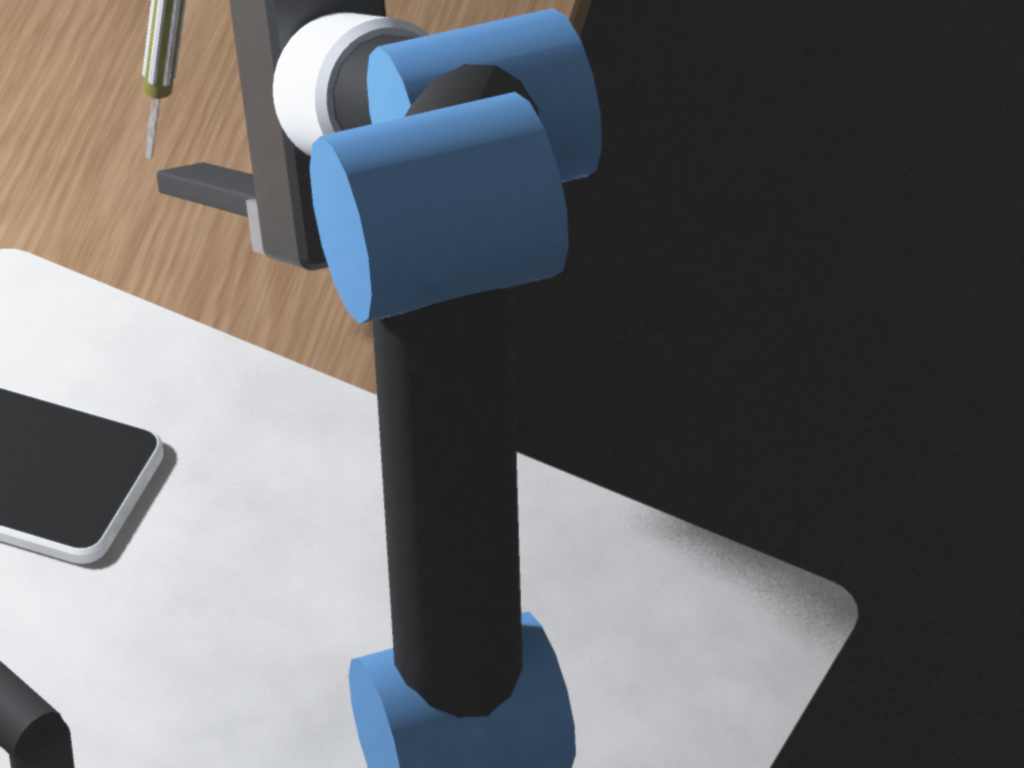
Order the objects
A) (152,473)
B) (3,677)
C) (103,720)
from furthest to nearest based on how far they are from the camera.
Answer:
1. (152,473)
2. (103,720)
3. (3,677)

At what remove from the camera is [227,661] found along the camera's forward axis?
117.6 cm

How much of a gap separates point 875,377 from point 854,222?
0.162 meters

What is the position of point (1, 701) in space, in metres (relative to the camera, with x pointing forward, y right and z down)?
(0.908, -0.148, 0.092)

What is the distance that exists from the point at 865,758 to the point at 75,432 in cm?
86.8

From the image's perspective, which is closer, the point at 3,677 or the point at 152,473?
the point at 3,677

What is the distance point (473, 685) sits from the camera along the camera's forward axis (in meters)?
0.989

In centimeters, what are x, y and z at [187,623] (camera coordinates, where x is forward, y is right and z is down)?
(118.8, -12.3, 9.1)

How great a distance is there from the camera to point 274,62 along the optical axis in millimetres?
1081

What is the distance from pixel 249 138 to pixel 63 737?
28.2cm

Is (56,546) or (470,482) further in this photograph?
(56,546)

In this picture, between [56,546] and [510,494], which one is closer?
[510,494]

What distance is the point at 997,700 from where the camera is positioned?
2019 millimetres

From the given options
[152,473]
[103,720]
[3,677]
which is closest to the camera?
[3,677]

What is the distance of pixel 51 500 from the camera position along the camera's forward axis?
47.99 inches

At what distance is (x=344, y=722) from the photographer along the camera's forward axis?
3.796 ft

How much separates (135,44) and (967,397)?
3.084ft

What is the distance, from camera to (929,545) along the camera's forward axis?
211.1 centimetres

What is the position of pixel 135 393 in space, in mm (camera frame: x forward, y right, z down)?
(1272, -153, 4)

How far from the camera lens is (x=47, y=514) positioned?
1.214 meters

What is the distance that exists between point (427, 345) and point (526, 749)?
6.53 inches

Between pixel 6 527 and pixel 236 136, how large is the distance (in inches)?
9.97

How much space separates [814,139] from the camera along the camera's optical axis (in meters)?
2.399
